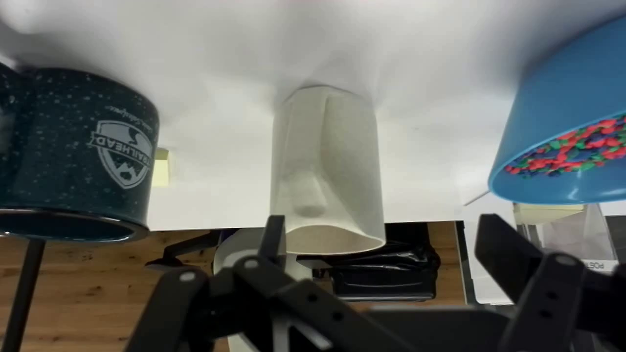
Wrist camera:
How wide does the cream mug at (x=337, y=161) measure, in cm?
7.2 cm
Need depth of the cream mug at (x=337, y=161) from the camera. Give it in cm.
20.5 cm
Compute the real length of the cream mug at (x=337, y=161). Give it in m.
0.128 m
